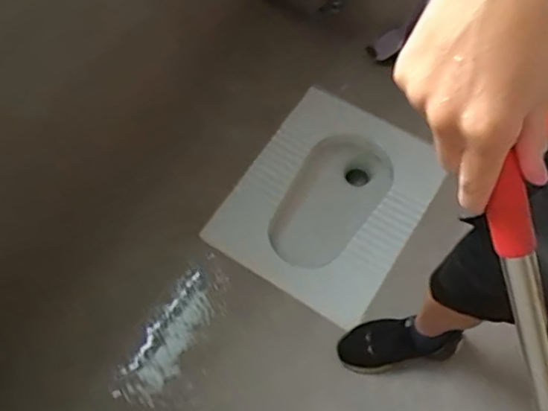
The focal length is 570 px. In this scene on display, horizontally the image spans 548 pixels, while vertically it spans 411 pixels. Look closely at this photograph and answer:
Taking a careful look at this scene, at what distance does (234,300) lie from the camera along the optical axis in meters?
1.384

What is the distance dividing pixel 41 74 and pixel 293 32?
78.6 centimetres

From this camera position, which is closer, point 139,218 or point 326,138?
point 326,138

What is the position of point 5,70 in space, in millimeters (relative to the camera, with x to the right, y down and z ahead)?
(-700, -353, 1499)

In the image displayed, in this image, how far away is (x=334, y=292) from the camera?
141.1 centimetres

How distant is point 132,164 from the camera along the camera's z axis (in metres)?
1.730

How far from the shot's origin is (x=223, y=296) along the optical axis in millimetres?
1379

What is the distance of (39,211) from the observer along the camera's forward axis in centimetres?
165.8

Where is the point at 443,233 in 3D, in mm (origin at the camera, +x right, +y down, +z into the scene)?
(429, 71, 1455)

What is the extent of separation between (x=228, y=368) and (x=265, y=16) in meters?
1.043

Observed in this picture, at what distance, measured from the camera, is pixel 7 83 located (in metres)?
1.527

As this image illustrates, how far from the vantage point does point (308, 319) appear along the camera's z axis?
1.384 meters

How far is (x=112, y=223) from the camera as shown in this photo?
177.9 centimetres

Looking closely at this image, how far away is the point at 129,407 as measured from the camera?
128.9 cm

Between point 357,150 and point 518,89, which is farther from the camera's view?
point 357,150

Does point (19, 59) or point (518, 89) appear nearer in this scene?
point (518, 89)

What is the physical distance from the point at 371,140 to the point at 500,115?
1305mm

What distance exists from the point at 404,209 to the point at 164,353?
702mm

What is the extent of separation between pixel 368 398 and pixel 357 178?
25.49 inches

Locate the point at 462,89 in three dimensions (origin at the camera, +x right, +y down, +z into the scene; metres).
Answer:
(0.099, -0.061, 0.302)

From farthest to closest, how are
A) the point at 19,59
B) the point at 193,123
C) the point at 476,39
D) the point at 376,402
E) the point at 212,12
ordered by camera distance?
the point at 193,123 → the point at 212,12 → the point at 19,59 → the point at 376,402 → the point at 476,39

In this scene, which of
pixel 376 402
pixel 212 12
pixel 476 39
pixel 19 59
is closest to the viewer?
pixel 476 39

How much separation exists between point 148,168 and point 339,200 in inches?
23.36
